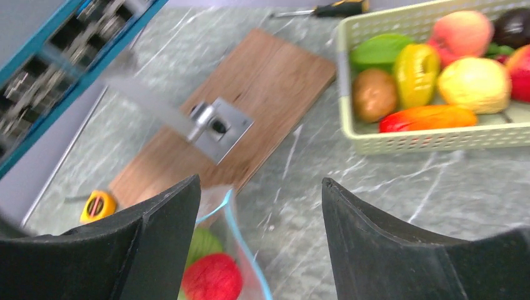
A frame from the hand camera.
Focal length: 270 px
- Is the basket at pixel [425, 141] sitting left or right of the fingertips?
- right
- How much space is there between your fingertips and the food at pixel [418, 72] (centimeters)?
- ~33.3 cm
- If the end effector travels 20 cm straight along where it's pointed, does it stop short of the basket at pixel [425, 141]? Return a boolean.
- false
